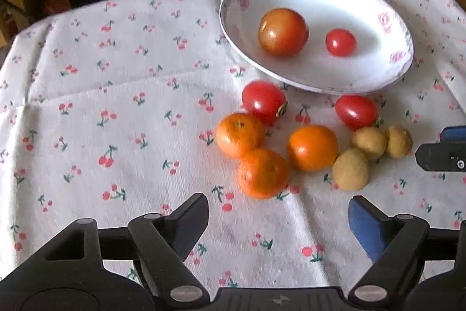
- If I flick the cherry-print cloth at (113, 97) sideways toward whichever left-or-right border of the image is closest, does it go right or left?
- Left
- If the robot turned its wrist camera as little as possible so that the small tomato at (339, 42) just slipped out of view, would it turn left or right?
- Left
